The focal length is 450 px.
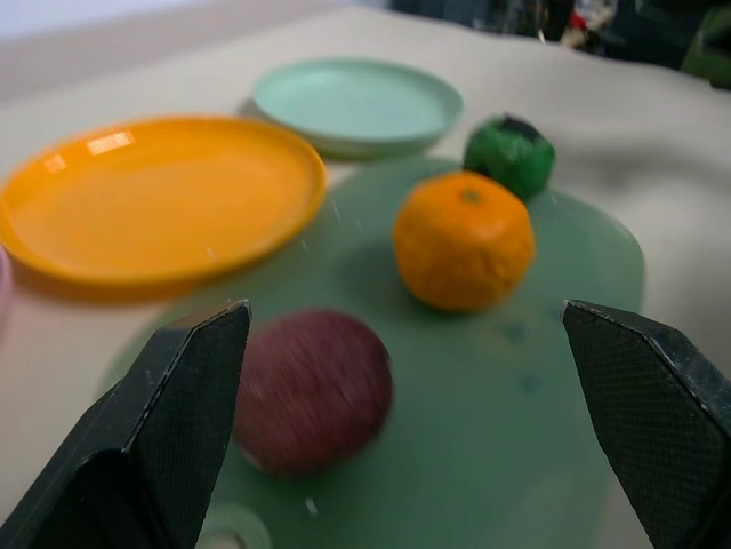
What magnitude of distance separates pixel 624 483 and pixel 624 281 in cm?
21.4

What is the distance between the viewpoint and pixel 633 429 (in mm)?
75

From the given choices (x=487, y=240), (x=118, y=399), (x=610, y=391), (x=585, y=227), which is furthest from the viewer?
(x=585, y=227)

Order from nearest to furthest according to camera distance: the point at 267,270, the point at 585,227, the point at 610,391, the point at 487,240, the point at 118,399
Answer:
the point at 118,399, the point at 610,391, the point at 487,240, the point at 267,270, the point at 585,227

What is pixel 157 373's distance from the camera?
6.5 cm

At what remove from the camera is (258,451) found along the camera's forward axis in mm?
141

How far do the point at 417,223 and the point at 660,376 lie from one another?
0.488 ft

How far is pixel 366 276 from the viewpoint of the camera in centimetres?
24.8

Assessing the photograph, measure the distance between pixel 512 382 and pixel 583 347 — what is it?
11.7cm

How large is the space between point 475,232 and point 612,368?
4.81 inches

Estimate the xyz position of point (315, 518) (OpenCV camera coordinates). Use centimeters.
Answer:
(-1.8, 8.4, 15.4)

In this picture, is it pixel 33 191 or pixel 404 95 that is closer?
pixel 33 191

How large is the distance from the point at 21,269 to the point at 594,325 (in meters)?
0.270

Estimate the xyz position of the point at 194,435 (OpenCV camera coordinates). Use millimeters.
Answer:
(-27, 25, 70)

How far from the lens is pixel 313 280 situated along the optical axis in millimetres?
244

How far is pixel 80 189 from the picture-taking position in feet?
0.945

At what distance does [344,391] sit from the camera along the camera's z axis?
0.142m

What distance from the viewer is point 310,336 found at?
150mm

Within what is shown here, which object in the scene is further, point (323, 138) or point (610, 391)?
point (323, 138)

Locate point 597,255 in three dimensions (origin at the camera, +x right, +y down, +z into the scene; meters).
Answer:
(0.144, -0.012, 0.279)

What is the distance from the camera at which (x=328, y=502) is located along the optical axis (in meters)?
0.159

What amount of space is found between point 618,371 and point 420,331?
0.144 m

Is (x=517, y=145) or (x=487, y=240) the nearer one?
(x=487, y=240)
